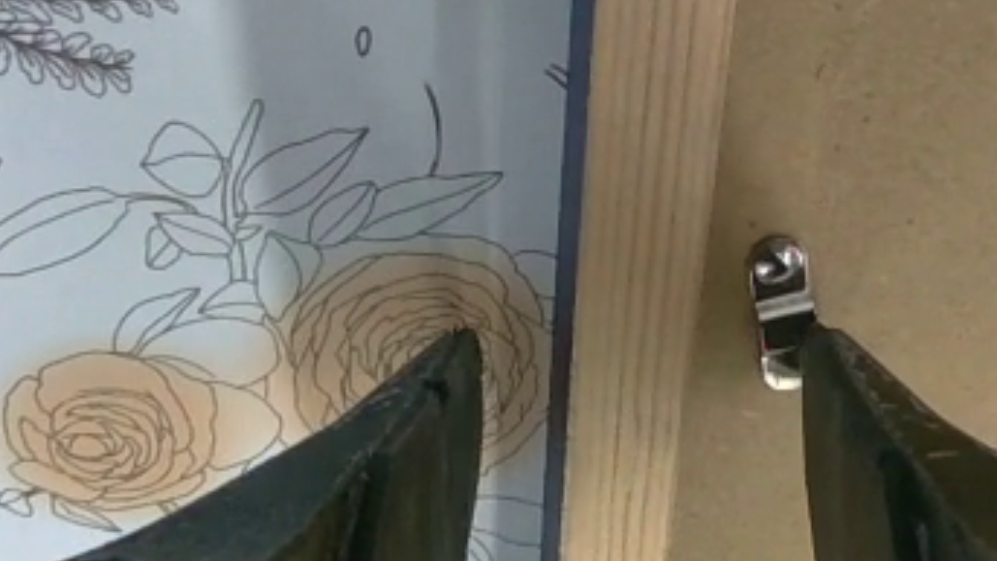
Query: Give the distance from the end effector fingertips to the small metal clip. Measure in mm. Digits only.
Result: 22
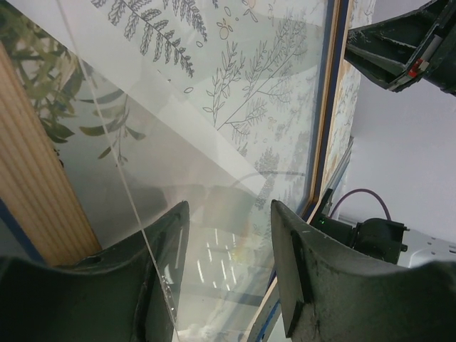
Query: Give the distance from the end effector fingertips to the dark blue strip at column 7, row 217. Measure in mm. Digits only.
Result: 94
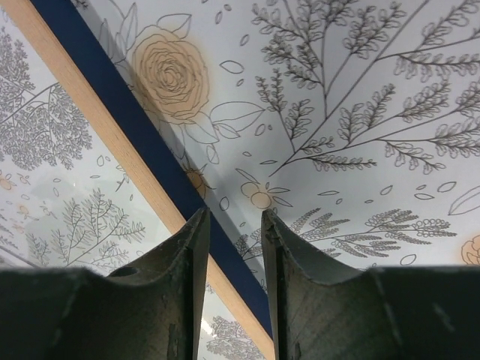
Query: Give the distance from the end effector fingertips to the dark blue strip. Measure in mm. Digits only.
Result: 117
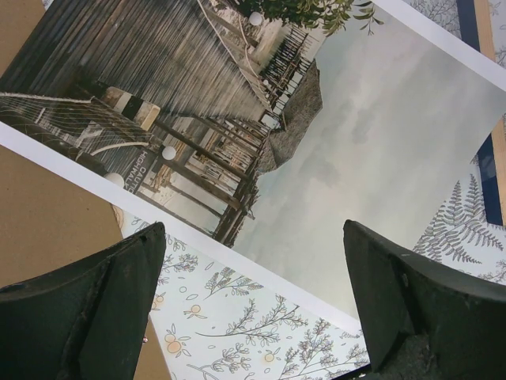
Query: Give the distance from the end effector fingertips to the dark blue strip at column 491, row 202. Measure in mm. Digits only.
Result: 297
